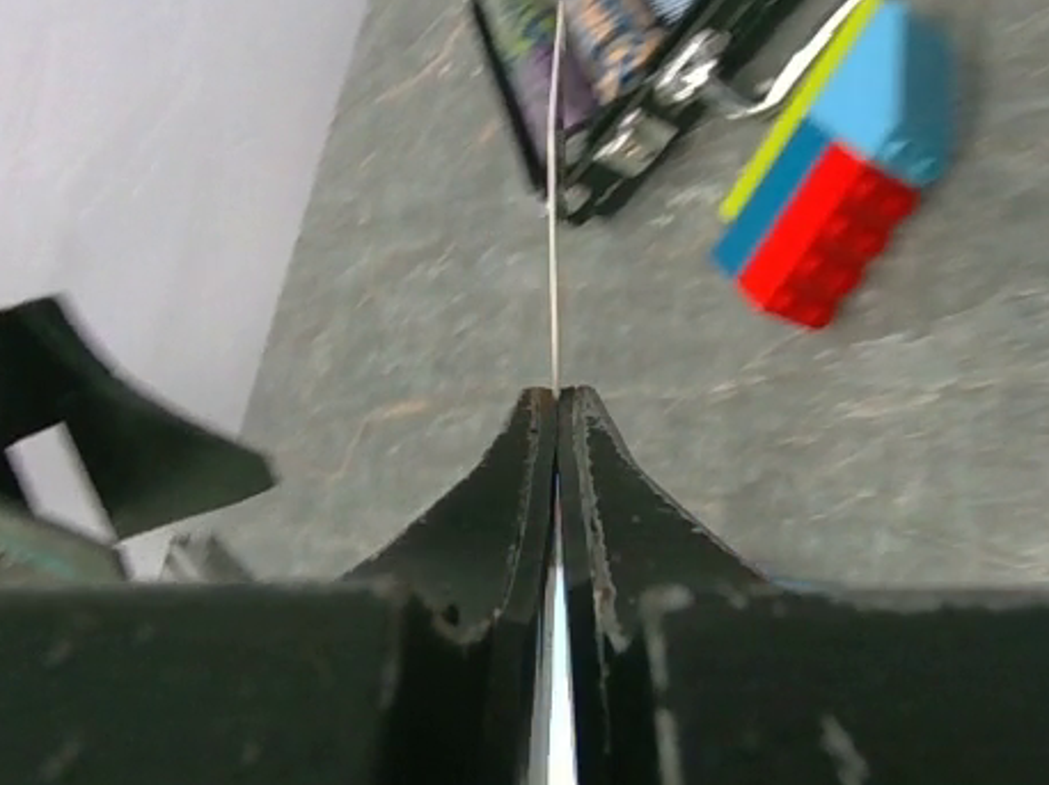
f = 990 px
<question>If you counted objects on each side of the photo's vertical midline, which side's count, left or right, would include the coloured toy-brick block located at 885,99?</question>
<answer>right</answer>
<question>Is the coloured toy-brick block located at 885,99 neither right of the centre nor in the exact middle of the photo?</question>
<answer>no</answer>
